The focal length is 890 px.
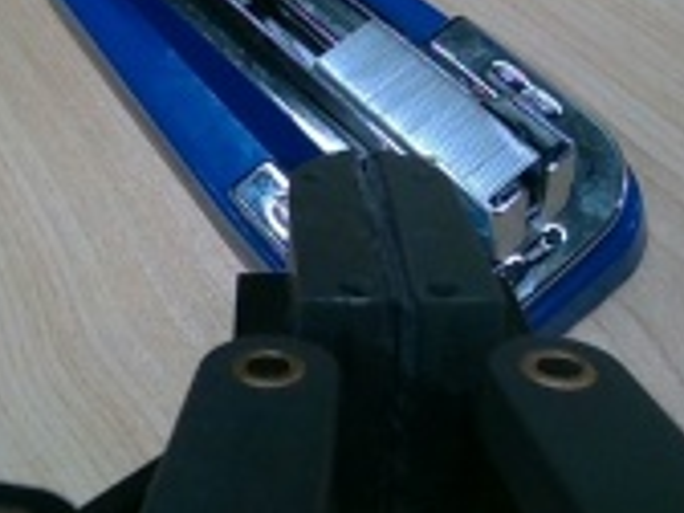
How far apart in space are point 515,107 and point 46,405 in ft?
0.304

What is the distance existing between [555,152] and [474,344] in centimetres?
5.2

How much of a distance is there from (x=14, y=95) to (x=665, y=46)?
0.434 feet

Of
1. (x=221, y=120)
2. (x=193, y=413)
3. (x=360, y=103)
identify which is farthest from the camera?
(x=221, y=120)

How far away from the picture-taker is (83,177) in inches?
6.76

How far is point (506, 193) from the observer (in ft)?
0.404

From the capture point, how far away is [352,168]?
0.320ft

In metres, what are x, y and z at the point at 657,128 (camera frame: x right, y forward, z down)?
(0.057, 0.162, -0.023)

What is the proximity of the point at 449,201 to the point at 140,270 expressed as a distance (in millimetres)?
86

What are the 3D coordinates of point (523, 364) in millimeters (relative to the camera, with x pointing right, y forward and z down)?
(14, 73, 8)

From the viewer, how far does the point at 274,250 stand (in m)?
0.141

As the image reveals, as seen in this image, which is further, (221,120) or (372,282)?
(221,120)

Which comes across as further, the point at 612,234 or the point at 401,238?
the point at 612,234

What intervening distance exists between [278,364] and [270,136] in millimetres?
85

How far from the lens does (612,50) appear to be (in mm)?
170

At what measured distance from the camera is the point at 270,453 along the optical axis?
0.202 feet

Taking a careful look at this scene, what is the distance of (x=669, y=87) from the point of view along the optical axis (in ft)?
0.543

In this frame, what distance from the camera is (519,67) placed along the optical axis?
0.152 meters

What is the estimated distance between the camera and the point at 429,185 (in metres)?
0.094

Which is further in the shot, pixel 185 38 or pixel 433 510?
pixel 185 38

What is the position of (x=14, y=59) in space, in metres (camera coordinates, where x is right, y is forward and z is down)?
(-0.072, 0.187, -0.043)

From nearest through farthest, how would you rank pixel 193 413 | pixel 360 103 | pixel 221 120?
pixel 193 413, pixel 360 103, pixel 221 120
